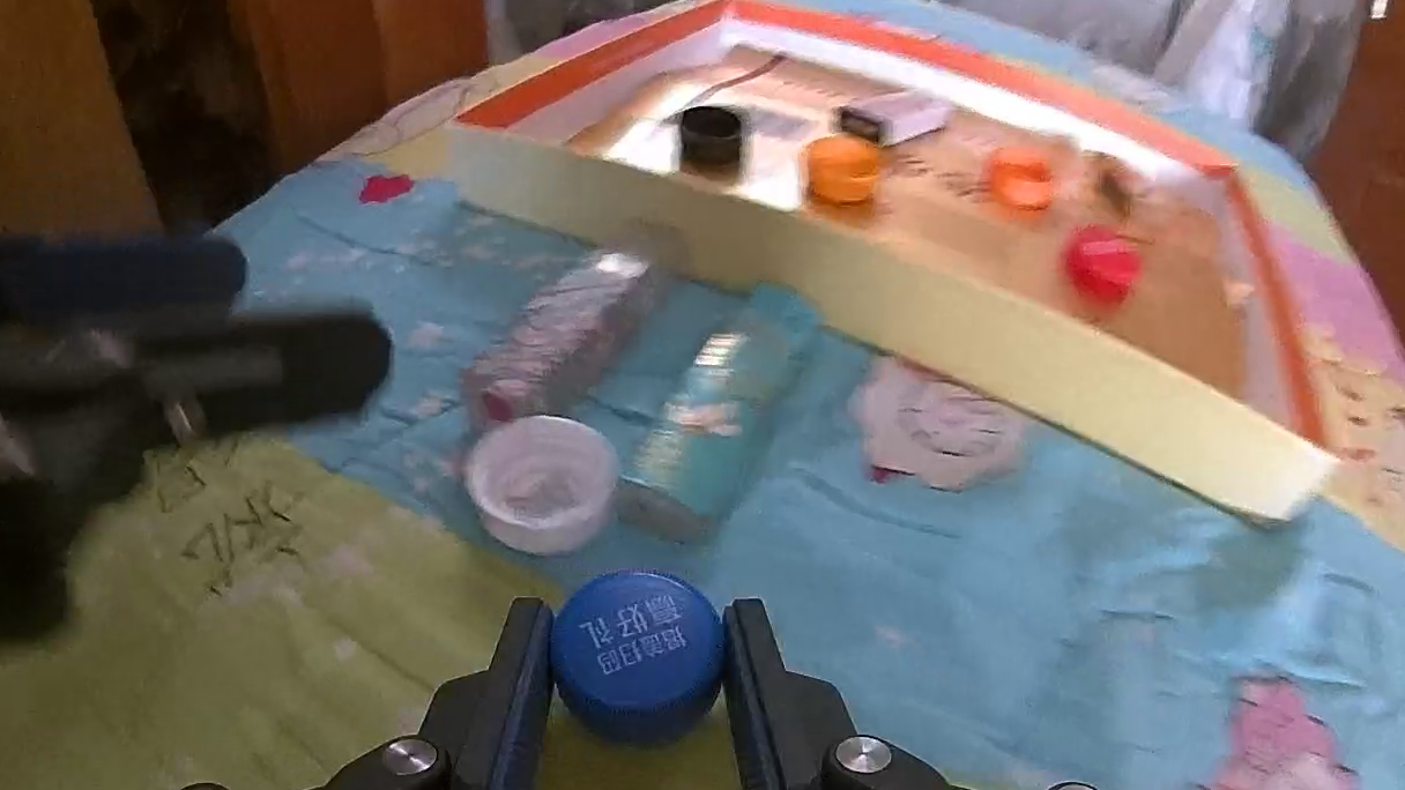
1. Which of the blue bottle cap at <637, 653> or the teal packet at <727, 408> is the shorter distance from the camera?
the blue bottle cap
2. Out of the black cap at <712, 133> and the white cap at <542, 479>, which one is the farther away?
the black cap
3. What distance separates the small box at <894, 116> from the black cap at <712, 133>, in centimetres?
7.7 cm
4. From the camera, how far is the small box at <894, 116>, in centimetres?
26.0 cm
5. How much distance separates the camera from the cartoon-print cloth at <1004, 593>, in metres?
0.139 m
